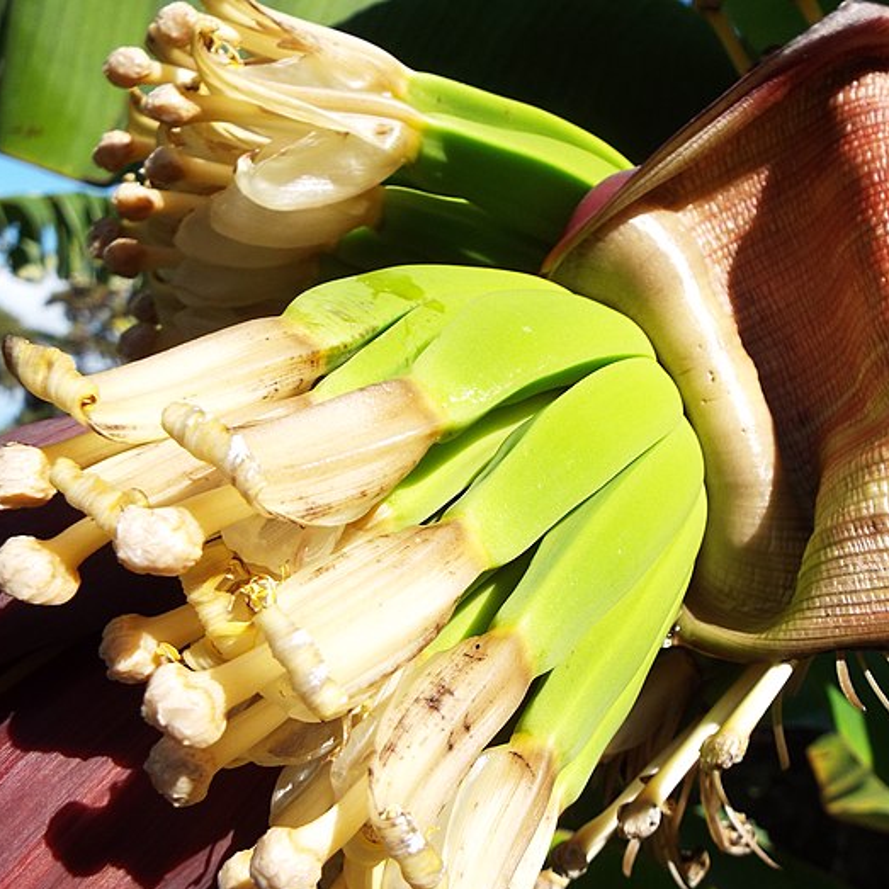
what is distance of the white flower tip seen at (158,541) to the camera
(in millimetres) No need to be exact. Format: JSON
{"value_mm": 319}

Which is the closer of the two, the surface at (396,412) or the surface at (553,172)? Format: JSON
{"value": "surface at (396,412)"}

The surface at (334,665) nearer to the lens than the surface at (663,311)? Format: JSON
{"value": true}

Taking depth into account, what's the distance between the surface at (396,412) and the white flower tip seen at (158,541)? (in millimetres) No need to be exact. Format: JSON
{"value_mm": 58}

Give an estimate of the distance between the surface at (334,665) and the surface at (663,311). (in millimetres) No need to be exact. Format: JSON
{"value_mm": 136}

